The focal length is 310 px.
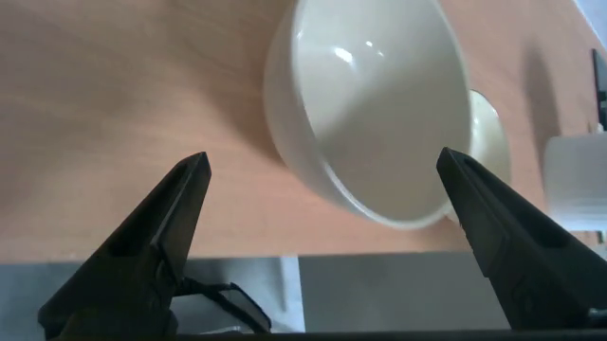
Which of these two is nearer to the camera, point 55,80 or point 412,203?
point 55,80

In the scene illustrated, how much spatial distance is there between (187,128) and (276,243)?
7.7cm

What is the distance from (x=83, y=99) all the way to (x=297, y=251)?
12.7 centimetres

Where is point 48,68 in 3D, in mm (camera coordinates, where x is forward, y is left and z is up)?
(118, 98, 40)

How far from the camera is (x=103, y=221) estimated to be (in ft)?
0.40

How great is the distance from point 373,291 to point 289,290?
0.45m

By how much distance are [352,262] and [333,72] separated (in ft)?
2.12

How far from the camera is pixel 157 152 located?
13.9 centimetres

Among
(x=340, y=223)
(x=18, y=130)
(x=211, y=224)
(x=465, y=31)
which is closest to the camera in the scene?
(x=18, y=130)

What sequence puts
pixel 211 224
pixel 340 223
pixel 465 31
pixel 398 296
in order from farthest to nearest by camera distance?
pixel 398 296, pixel 465 31, pixel 340 223, pixel 211 224

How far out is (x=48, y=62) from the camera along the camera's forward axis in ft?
0.39

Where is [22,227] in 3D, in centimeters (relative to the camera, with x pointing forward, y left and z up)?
(10.7, 9.9, -1.9)

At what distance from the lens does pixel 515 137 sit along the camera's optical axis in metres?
0.45

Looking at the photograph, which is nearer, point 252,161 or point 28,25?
point 28,25

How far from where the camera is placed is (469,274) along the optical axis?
539mm

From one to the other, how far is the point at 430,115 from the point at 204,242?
16.0cm

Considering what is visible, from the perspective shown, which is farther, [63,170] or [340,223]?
[340,223]

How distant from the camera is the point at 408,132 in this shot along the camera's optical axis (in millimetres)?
207

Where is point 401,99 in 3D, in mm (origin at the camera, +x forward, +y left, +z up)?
(211, -67, 50)

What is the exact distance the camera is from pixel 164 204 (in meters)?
0.10

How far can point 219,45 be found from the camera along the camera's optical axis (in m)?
0.17

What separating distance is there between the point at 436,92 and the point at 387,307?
1.990 feet

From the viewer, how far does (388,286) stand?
680mm
